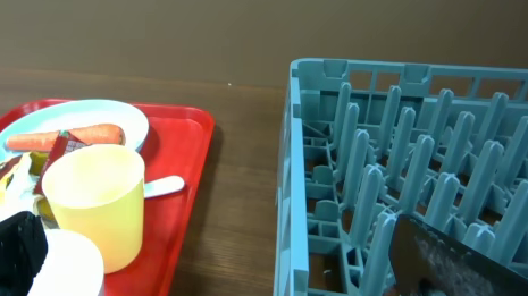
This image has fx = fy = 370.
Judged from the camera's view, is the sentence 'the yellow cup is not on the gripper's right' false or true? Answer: true
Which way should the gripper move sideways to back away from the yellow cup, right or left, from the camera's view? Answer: right
